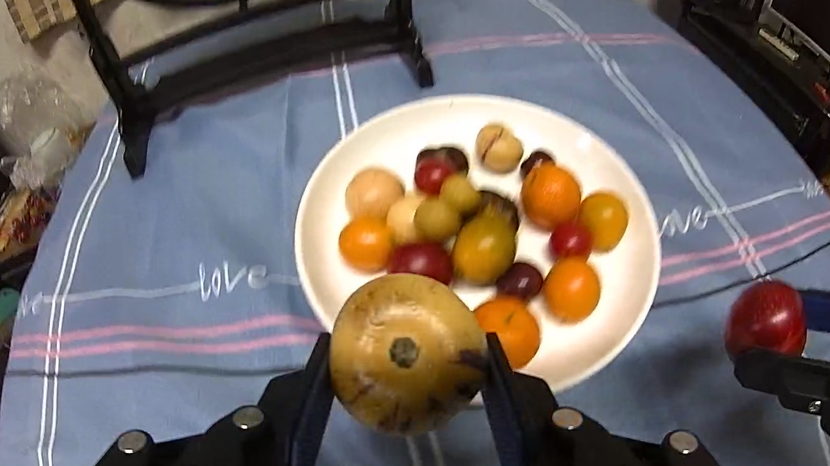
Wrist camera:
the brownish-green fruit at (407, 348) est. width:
0.042 meters.
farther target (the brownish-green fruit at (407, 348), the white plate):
The white plate.
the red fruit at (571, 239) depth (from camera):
0.250 meters.
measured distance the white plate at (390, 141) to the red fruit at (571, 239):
0.166 meters.
